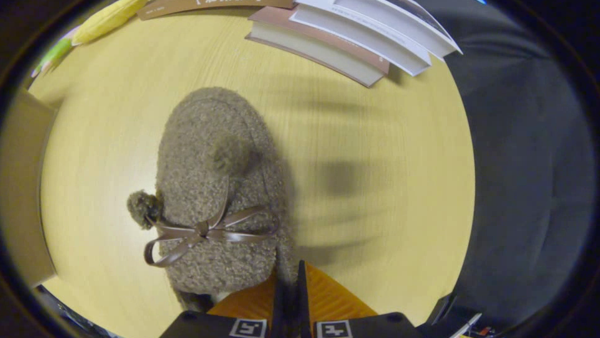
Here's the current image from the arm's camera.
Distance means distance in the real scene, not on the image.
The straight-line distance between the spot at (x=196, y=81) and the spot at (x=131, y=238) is 18.7 cm.
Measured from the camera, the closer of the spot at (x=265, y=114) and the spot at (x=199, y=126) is the spot at (x=199, y=126).
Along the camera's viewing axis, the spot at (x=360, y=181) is 20.0 cm out.
